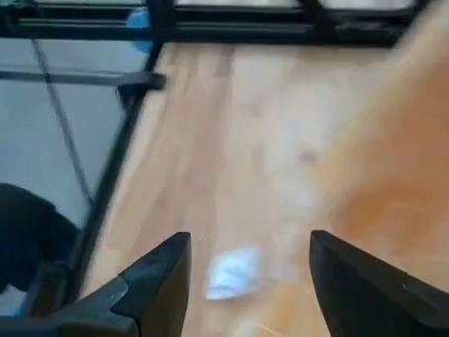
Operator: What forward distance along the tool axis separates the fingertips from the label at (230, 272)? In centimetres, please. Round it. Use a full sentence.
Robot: Depth-wise, along the approach, the label at (230, 272) lies in front of the fingers by 14 centimetres.
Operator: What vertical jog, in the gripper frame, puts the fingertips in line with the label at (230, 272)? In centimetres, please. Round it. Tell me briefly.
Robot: The gripper should go 10 centimetres down.
